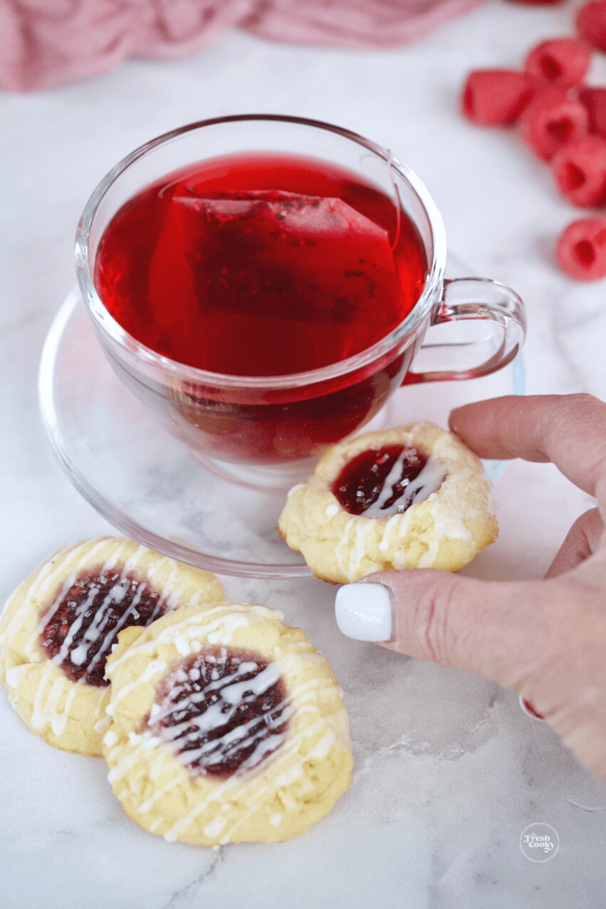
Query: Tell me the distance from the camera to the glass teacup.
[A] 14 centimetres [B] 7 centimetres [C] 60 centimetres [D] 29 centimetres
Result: D
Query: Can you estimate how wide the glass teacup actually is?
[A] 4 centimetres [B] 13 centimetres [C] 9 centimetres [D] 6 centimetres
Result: C
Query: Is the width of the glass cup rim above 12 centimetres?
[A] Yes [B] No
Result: B
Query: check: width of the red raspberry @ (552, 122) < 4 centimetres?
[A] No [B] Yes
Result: B
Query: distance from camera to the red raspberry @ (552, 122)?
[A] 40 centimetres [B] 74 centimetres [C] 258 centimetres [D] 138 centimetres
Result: A
